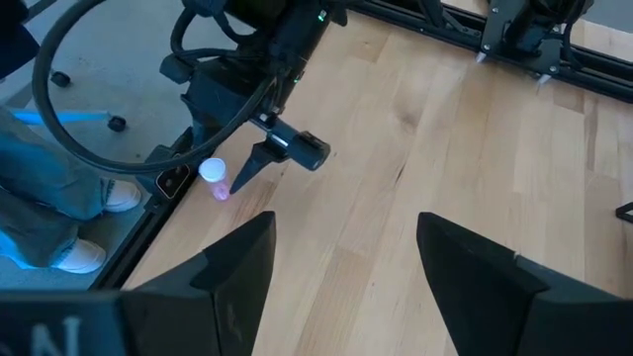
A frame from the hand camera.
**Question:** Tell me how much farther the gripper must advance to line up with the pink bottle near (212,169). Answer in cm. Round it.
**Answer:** 23

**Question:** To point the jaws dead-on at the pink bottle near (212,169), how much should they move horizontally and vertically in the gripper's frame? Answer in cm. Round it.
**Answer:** left by 12 / down by 6

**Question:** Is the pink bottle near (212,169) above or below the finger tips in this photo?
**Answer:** above

